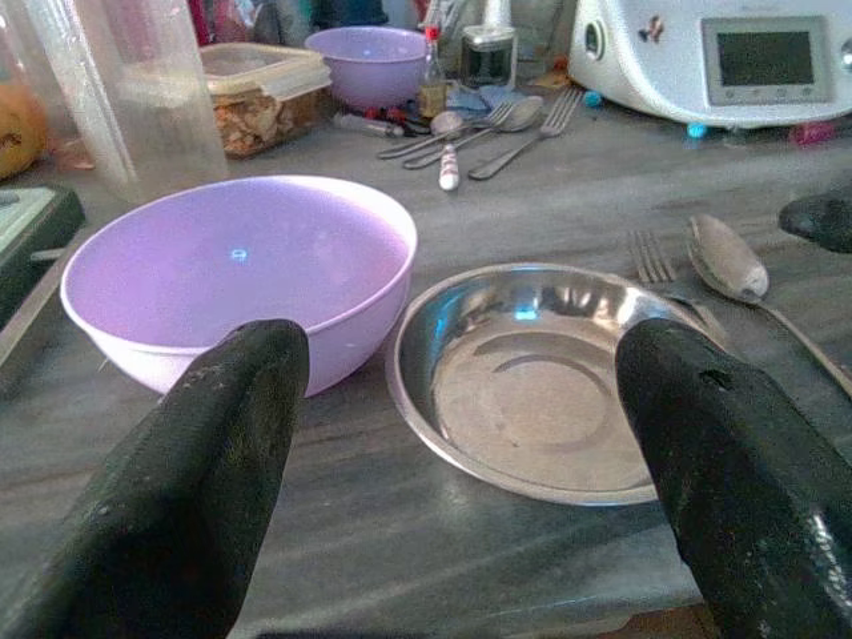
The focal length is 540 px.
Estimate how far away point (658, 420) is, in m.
0.086
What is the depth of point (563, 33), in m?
0.677
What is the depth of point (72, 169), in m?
0.446
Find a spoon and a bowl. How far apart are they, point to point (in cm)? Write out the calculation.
Spoon: at (726, 262), depth ≈ 30.1 cm
Bowl: at (312, 252), depth ≈ 27.2 cm
Offset in the image plane ≈ 22.8 cm
Depth offset = 30.1 - 27.2 = 2.9 cm
Distance = sqrt(offset in the image plane^2 + depth offset^2) = sqrt(22.8^2 + 2.9^2) = 23.0 cm
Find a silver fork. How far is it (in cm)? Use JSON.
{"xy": [569, 99], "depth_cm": 60.3}
